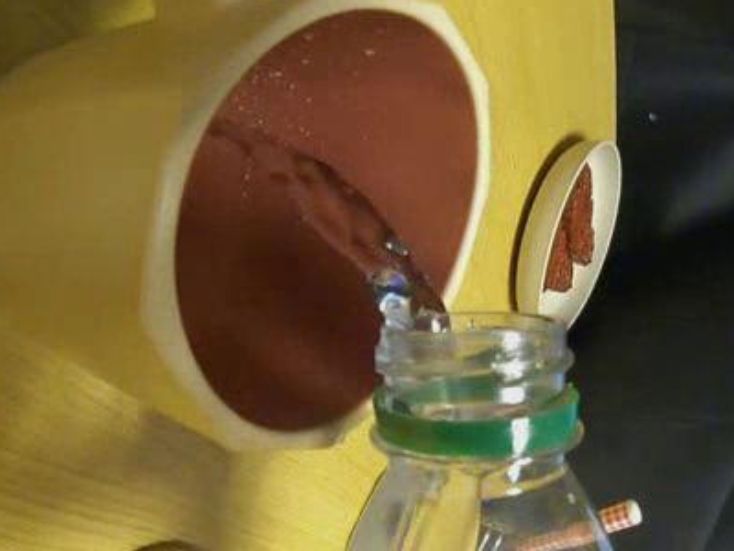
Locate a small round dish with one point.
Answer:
(567, 230)

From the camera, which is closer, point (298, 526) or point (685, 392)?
point (298, 526)

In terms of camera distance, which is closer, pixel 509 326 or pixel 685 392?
pixel 509 326

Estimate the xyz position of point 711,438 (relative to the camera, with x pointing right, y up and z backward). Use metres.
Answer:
(0.362, -0.182, -0.538)

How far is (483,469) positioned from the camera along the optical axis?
82mm

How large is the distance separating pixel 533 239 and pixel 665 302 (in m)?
0.318

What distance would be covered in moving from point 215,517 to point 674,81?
0.911 metres

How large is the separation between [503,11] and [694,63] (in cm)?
62.0

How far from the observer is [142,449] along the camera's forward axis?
7.46 inches

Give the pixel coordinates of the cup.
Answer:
[219, 217]

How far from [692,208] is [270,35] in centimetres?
81.0

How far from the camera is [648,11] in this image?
0.807 meters

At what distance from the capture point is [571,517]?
0.271ft

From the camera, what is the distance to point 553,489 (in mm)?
84

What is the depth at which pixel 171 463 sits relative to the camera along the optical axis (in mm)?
203

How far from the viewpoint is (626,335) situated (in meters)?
0.647

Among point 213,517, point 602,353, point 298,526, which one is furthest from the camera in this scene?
point 602,353

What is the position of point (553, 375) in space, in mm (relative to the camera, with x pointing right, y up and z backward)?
(28, -17, -86)

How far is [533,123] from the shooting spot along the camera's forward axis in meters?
0.439
